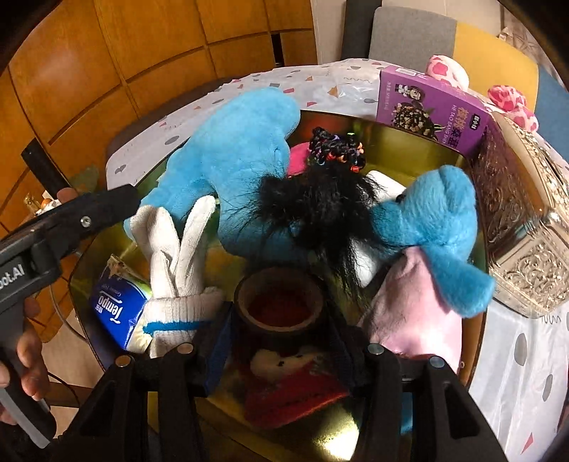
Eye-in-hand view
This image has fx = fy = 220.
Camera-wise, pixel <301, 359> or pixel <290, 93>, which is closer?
pixel <301, 359>

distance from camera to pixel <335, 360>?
roughly 0.087 m

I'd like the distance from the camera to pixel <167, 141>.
roughly 0.340 m

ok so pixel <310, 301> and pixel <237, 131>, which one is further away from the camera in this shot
pixel <237, 131>

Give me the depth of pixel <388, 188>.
roughly 0.157 m

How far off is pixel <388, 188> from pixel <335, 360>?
roughly 0.137 m

